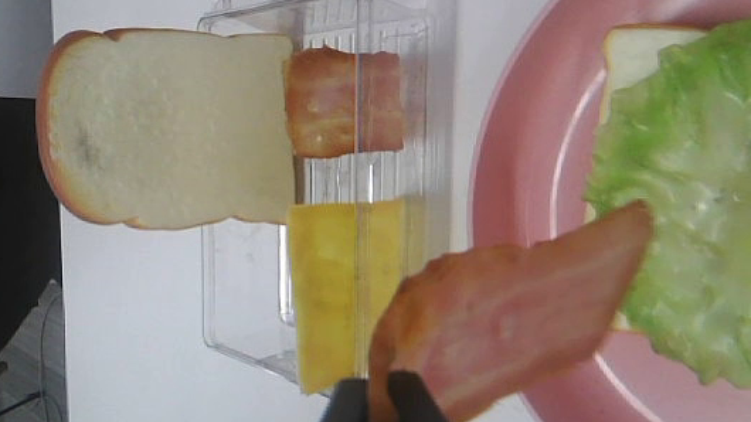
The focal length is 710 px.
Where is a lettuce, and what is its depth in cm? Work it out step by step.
Pixel: (719, 225)
Endpoints: (702, 31), (702, 383)
Size in the image = 383 - 31 = 352 px
Actual size ≈ 10.8 cm
Distance = focal length × actual size / size in the image = 710 × 10.8 / 352 = 21.8 cm
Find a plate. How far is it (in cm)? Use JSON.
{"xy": [537, 142], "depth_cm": 28.1}
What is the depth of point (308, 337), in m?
0.289
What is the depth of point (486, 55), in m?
0.310
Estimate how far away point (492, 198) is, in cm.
28.2
